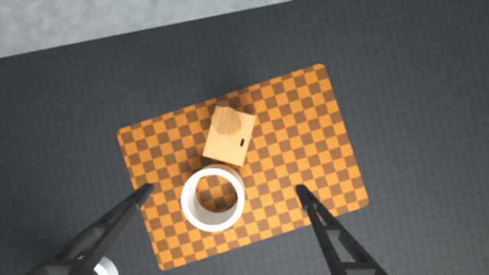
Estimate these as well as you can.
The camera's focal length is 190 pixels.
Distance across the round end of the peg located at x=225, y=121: 27 mm
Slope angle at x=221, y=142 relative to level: 0°
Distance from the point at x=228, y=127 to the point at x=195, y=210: 182 mm
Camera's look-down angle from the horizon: 89°
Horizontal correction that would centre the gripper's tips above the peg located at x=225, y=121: 53 mm
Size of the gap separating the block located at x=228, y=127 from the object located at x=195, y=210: 18 mm
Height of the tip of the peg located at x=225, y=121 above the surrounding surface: 65 mm
